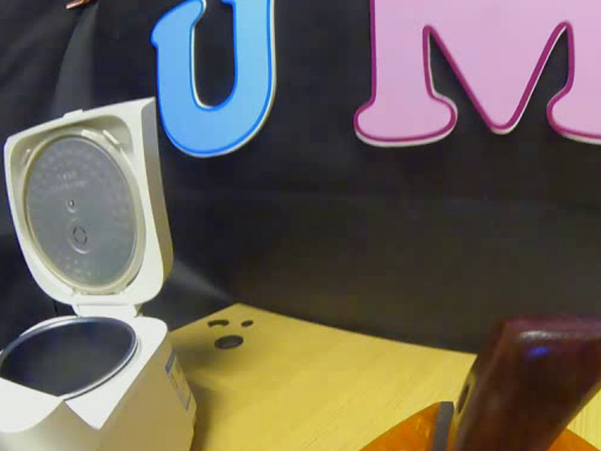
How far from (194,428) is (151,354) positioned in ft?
0.576

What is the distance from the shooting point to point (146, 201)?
384mm

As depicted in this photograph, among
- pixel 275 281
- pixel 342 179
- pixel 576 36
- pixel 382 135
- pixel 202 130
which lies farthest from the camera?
pixel 275 281

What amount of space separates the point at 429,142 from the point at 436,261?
16.7 centimetres

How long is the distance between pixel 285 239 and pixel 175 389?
0.996ft

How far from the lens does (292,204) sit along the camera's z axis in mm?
539

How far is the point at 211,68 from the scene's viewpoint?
0.514 meters

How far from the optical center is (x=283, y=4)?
415 mm

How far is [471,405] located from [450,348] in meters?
0.505

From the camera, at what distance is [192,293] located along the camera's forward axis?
2.712 feet

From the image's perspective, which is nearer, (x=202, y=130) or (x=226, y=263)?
(x=202, y=130)

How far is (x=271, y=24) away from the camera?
17.01 inches

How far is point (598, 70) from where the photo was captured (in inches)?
9.85

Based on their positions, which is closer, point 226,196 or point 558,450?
point 558,450

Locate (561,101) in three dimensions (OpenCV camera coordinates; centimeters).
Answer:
(23.0, -14.0, 28.5)

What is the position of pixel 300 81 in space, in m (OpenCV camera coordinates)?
(-0.014, -0.194, 0.445)

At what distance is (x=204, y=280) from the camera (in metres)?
0.798

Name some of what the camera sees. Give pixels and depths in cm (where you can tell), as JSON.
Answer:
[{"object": "table", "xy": [319, 383], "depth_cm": 50.7}, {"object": "open rice cooker", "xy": [81, 419]}, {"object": "brown wooden spoon", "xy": [533, 383], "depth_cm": 5.1}]
